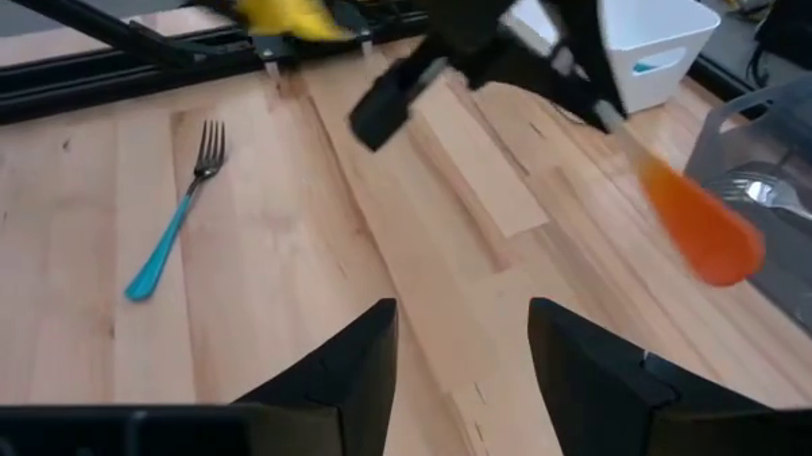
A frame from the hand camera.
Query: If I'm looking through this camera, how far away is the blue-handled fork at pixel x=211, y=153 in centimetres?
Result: The depth is 39.1 cm.
